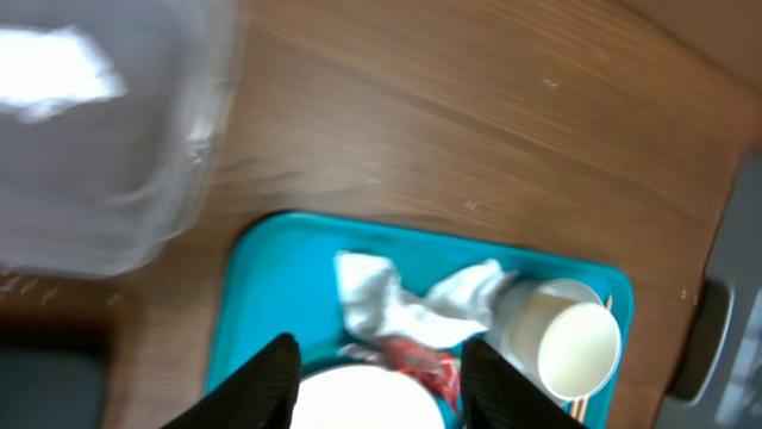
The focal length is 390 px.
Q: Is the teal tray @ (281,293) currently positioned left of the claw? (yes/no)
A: yes
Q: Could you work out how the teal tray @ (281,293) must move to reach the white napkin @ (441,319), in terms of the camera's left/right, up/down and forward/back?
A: 12.5 cm to the right; 1.9 cm down; 0.8 cm back
